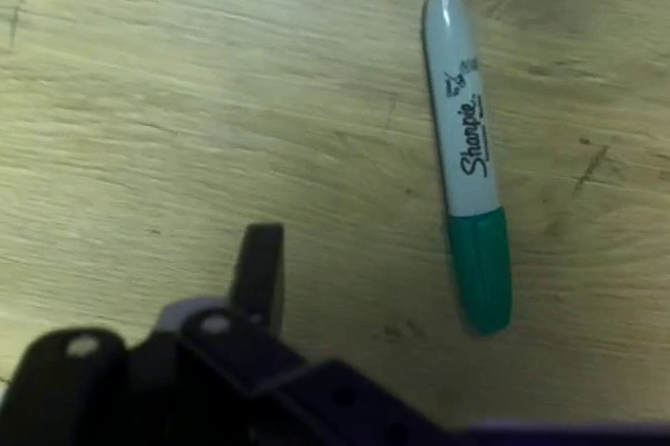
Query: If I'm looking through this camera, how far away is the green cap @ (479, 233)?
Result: approx. 29.8 cm
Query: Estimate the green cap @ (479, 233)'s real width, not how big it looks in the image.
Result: approx. 2.2 cm
